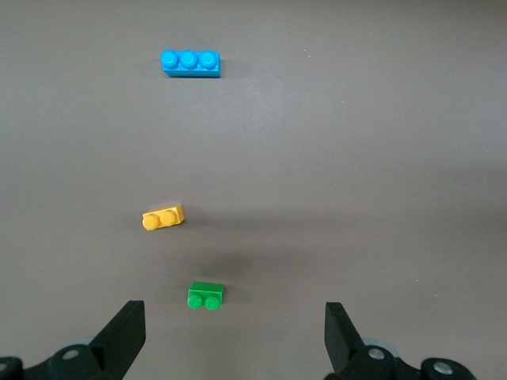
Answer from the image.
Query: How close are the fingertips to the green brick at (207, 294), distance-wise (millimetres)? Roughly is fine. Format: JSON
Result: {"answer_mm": 427}
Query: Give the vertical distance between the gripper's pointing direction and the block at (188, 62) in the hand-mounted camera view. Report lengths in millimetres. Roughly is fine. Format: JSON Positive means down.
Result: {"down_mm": -246}
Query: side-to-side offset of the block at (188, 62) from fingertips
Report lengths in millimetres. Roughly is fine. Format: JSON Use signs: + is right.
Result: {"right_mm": -100}
